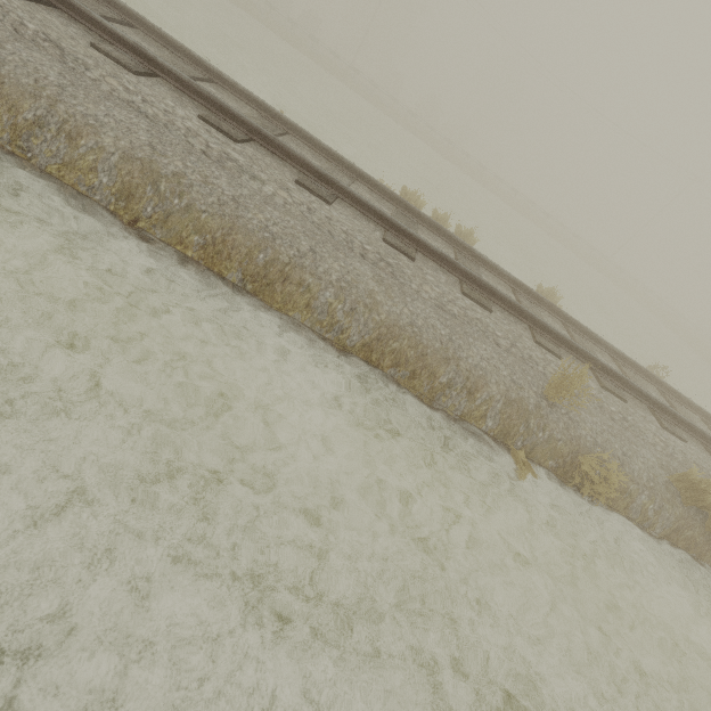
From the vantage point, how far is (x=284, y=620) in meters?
2.57

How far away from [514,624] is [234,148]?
6201mm

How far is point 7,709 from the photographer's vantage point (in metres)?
1.74

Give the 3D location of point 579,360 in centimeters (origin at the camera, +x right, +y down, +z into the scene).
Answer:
(388, 9, 630)

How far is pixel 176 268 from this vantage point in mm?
3810

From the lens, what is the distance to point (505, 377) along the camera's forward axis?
15.3ft

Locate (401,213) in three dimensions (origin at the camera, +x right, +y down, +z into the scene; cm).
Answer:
(84, -257, 661)

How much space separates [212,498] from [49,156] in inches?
145

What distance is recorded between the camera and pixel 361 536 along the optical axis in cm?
333

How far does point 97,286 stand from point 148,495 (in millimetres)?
2199

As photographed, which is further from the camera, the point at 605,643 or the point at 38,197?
the point at 605,643

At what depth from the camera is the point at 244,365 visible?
387 cm

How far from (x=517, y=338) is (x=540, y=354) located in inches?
17.4

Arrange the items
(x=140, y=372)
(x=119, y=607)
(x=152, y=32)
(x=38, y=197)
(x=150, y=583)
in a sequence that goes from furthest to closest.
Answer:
1. (x=152, y=32)
2. (x=38, y=197)
3. (x=140, y=372)
4. (x=150, y=583)
5. (x=119, y=607)

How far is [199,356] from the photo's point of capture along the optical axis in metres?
3.75

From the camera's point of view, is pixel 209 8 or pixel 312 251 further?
pixel 209 8

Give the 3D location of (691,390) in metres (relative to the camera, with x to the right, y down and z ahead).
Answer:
(16.08, 1.66, 17.41)

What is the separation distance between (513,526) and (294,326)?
3566 mm

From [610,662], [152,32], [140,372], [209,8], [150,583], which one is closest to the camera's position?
[150,583]

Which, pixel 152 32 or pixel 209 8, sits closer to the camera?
pixel 152 32

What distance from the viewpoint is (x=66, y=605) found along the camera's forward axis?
207 centimetres

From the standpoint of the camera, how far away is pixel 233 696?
217cm
